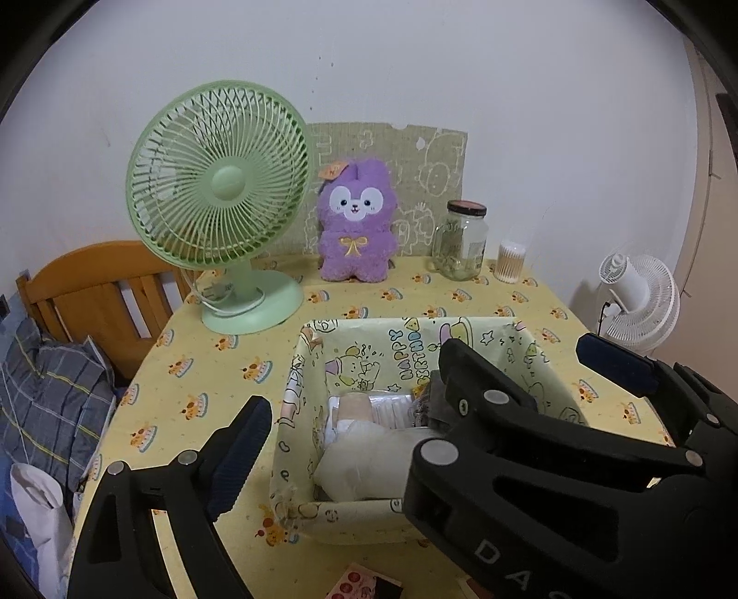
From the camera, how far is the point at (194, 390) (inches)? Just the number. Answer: 11.0
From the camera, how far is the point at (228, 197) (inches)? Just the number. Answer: 9.2
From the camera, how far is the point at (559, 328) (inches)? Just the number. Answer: 15.4
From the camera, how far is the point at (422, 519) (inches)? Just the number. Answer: 2.2
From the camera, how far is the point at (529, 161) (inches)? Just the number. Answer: 19.1
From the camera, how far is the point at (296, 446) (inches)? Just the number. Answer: 5.9
